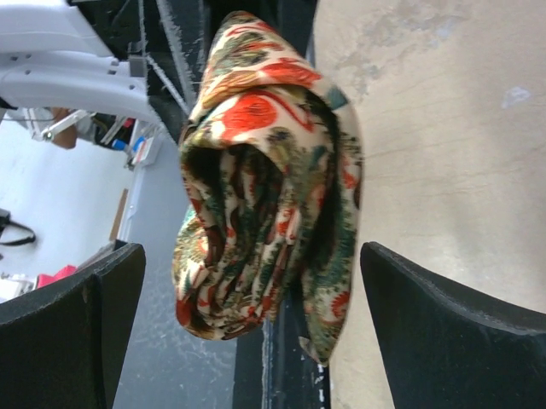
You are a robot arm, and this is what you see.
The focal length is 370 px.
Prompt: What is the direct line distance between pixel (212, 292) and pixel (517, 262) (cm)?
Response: 19.7 cm.

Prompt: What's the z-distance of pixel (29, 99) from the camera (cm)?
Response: 37.6 cm.

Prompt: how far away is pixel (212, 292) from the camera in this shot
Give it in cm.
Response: 12.6 cm.

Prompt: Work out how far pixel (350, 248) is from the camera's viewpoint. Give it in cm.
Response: 10.2 cm.

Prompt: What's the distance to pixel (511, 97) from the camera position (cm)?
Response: 27.0 cm.

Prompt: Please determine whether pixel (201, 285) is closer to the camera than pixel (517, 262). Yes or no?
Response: Yes.

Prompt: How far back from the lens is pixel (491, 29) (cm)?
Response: 30.4 cm.

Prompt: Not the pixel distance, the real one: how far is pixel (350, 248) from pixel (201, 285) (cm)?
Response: 5.3 cm.

